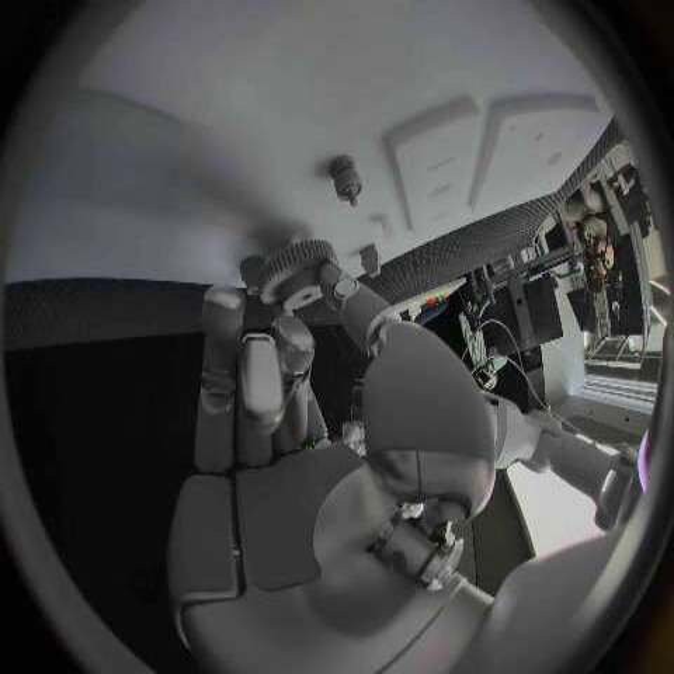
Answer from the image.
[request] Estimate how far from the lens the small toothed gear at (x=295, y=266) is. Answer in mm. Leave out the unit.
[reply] 113
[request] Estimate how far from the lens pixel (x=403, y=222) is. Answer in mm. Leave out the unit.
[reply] 157
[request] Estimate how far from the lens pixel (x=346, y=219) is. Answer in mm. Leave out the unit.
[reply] 133
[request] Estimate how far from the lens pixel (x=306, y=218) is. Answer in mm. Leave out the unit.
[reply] 118
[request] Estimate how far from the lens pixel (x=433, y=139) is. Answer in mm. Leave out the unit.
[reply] 69
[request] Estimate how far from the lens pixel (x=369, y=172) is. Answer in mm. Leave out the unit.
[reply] 93
